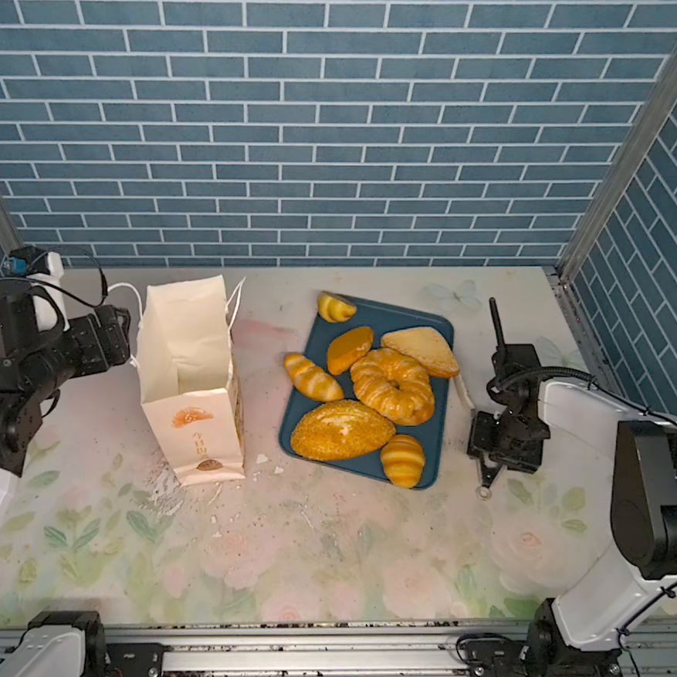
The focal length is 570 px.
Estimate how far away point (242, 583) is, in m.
0.827
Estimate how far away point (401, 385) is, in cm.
98.6
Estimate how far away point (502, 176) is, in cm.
110.4
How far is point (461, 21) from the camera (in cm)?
88.5
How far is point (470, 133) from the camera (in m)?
1.036
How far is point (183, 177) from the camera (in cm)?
110.8
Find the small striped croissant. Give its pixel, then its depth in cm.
(404, 458), 91.0 cm
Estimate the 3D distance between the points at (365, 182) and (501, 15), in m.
0.354
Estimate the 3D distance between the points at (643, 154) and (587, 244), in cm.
23.0
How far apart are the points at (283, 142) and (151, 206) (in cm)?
30.9
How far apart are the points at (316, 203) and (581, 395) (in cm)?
66.4
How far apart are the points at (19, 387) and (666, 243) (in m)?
1.028
